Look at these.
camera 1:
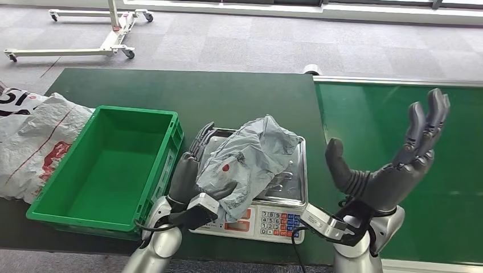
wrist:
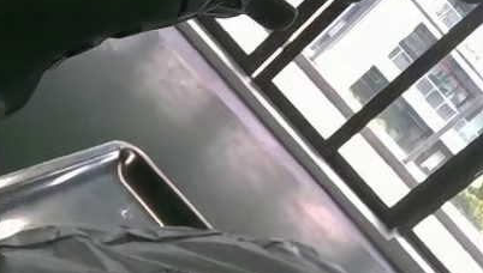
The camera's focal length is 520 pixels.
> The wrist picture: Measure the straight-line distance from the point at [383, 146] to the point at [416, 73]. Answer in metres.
0.62 metres
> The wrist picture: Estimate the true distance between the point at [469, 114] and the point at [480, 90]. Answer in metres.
0.20 metres
